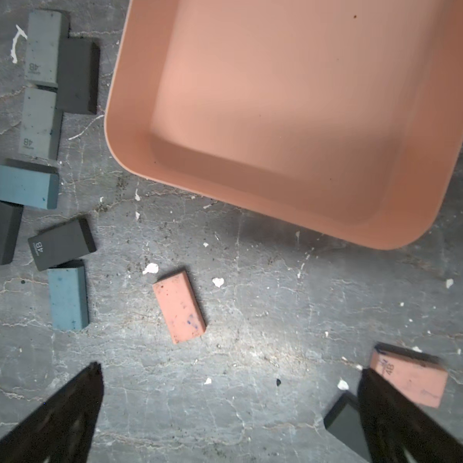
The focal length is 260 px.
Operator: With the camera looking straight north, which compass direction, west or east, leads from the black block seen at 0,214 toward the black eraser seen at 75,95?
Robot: East
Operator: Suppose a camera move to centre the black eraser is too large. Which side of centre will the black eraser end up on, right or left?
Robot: Right
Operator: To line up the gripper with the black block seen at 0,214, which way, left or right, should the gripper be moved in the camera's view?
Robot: Left
